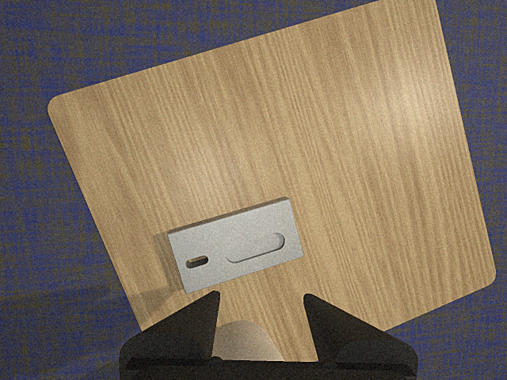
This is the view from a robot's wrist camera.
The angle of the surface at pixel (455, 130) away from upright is 90 degrees.
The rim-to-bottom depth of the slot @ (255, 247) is 0.4cm.
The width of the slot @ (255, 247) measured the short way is 1.3cm.
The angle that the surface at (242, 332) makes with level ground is 83 degrees.
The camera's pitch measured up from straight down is 11 degrees.
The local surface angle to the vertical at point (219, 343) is 7 degrees.
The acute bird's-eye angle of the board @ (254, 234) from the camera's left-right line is 15 degrees.
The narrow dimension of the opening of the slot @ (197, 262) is 0.7cm.
